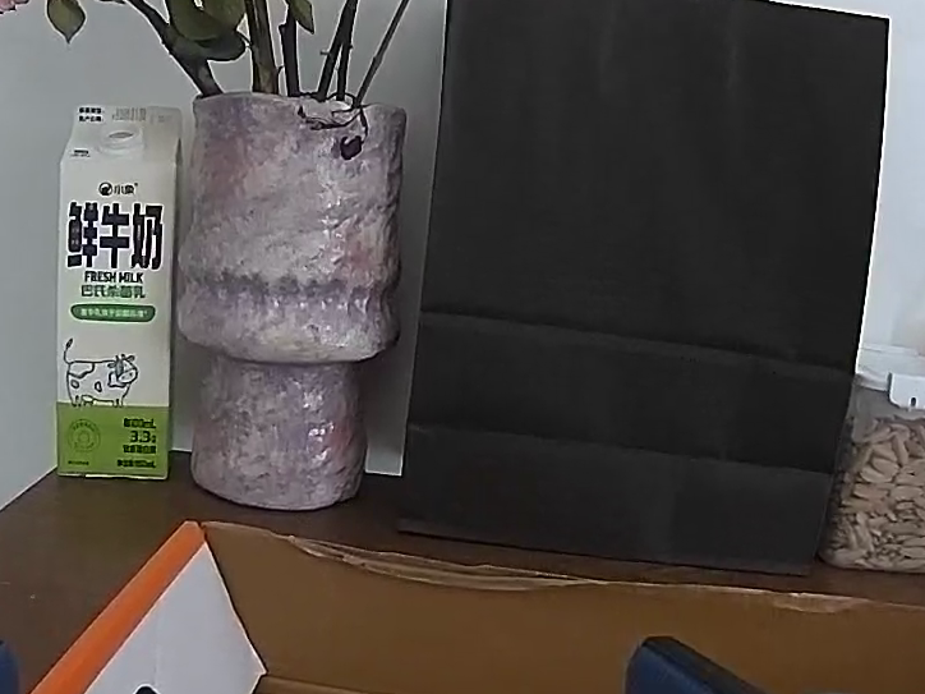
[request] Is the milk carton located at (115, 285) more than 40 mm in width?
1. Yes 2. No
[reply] 1. Yes
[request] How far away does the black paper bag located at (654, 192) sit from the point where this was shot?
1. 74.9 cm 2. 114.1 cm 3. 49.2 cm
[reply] 3. 49.2 cm
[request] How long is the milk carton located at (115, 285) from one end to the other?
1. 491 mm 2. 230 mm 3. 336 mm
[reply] 2. 230 mm
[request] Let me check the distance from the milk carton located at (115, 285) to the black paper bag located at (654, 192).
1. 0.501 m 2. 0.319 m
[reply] 2. 0.319 m
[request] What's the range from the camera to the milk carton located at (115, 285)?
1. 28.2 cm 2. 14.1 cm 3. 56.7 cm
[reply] 3. 56.7 cm
